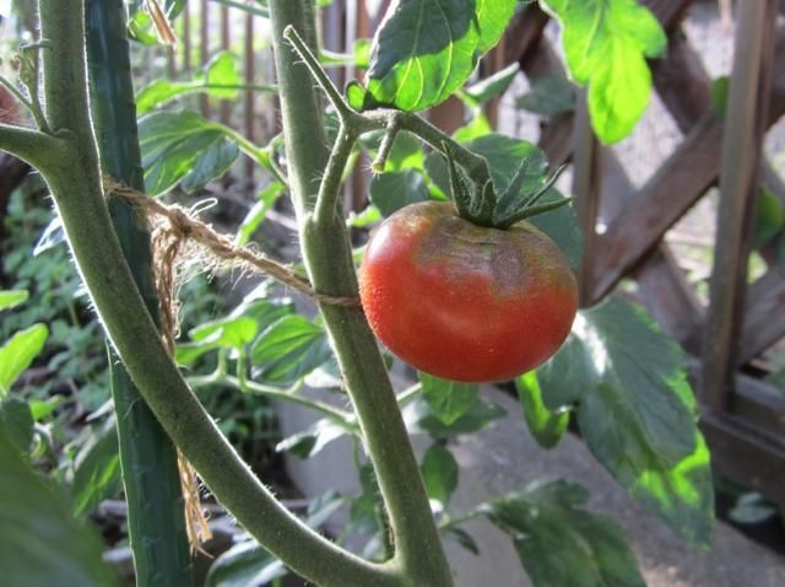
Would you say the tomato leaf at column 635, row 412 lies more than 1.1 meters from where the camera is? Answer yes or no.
No.
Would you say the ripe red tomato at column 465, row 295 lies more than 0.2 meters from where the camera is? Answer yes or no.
Yes.
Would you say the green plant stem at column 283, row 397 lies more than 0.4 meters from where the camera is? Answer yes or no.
Yes.
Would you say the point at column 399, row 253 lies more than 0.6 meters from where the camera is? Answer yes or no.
No.
